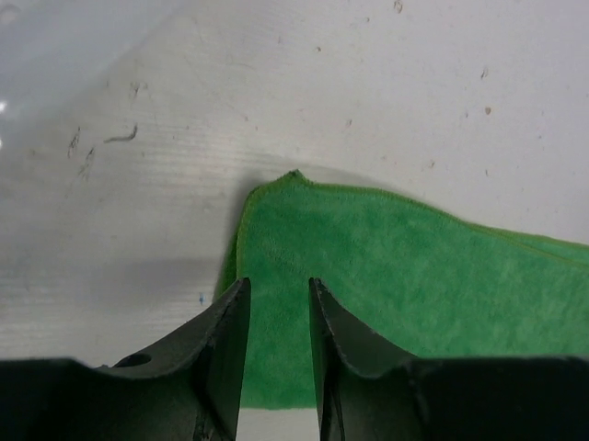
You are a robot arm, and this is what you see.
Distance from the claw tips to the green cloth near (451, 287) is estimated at 0.180 m.
